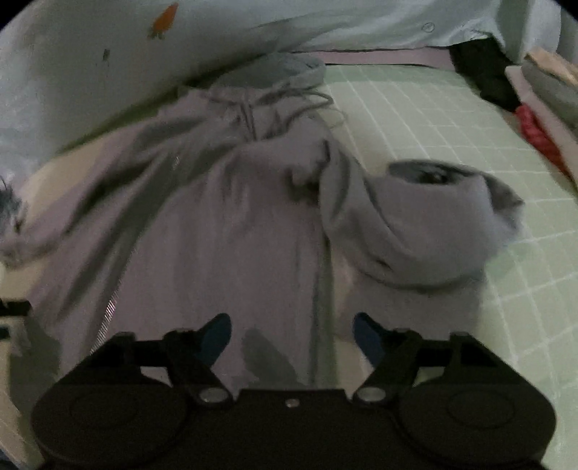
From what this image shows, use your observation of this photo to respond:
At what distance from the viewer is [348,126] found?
27.3 centimetres

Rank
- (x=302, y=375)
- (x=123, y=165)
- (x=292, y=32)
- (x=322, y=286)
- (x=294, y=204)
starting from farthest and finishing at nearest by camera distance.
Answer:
(x=292, y=32), (x=123, y=165), (x=294, y=204), (x=322, y=286), (x=302, y=375)

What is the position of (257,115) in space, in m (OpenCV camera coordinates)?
(-0.046, -0.168, 0.304)

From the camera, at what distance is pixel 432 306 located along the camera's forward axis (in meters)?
0.152

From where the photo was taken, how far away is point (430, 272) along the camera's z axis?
153 mm

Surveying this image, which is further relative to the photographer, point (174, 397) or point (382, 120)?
point (382, 120)

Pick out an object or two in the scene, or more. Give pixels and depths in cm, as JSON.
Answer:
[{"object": "hood", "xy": [275, 72], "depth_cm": 37.1}]

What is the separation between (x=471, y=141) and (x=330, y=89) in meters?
0.211

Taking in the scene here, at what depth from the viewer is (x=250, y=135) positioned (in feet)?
0.934

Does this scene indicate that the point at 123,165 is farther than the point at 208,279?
Yes

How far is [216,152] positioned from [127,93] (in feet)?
1.048

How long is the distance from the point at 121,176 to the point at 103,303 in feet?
0.533

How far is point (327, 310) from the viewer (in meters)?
0.159

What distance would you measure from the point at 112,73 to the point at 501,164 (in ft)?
1.944

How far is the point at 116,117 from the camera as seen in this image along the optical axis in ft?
1.339

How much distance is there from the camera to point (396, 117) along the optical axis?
281 mm

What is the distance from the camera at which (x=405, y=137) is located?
254 millimetres

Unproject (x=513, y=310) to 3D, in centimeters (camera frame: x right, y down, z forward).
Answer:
(15.2, 4.1, 13.8)
